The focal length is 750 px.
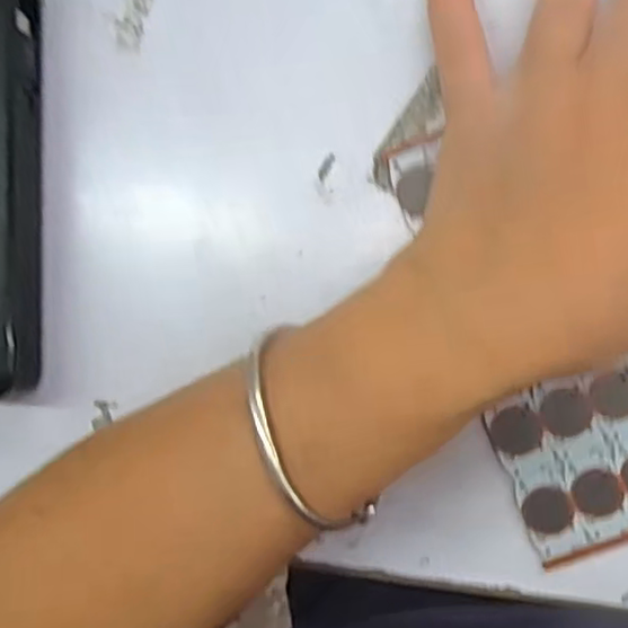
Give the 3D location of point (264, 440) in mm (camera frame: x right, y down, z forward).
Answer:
(-14, 37, 219)

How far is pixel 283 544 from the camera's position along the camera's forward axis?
0.23 meters

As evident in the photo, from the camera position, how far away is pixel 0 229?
28.0 cm

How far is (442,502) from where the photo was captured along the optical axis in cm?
26.6

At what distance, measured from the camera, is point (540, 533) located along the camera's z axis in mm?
257

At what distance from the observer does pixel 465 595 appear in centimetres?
26.5

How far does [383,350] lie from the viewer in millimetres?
217

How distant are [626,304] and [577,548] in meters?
0.10

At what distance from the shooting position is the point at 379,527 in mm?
271

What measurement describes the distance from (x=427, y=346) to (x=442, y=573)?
0.10m

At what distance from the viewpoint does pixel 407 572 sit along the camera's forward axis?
0.27 metres

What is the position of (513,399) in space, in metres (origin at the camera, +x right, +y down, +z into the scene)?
(0.071, 0.031, 0.259)

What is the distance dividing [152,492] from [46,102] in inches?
6.06

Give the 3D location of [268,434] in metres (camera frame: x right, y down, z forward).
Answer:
(-0.012, 0.036, 0.219)

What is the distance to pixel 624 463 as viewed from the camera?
0.25 m

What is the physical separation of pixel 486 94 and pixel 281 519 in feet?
0.49

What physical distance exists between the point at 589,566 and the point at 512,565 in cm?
2.7
